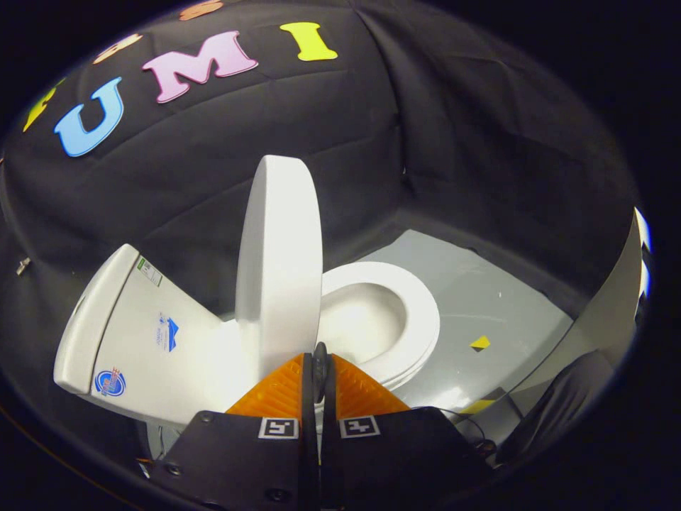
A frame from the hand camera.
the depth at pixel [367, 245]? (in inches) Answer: 50.7
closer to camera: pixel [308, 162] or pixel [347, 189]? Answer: pixel [308, 162]
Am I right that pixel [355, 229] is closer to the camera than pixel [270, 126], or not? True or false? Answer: false
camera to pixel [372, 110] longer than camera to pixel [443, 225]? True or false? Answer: false
